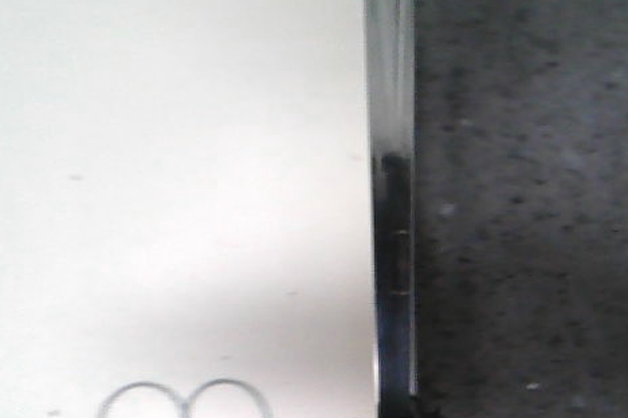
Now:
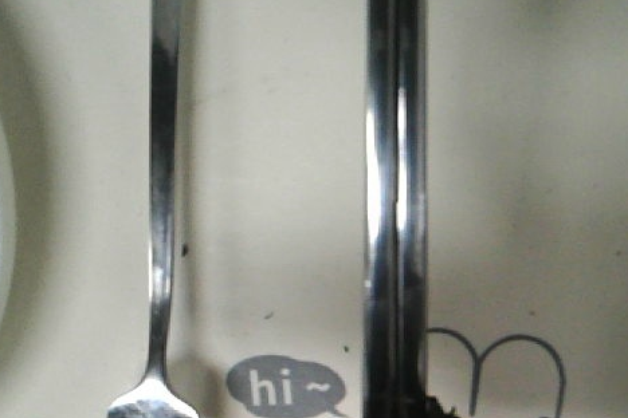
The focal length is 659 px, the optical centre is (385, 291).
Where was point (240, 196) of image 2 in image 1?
out of view
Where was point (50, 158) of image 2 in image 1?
out of view
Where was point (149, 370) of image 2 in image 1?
out of view
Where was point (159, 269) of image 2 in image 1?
out of view
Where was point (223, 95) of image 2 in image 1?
out of view
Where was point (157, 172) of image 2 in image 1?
out of view
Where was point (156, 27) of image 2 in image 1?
out of view
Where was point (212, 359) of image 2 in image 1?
out of view
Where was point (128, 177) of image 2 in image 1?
out of view
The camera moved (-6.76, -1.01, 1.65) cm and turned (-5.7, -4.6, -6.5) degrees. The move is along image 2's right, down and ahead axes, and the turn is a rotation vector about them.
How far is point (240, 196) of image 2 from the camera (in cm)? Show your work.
In image 1: out of view, so can't triangulate
Depth by eye: about 16.9 cm
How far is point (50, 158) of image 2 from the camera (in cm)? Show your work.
In image 1: out of view, so can't triangulate
Depth by eye: about 17.0 cm
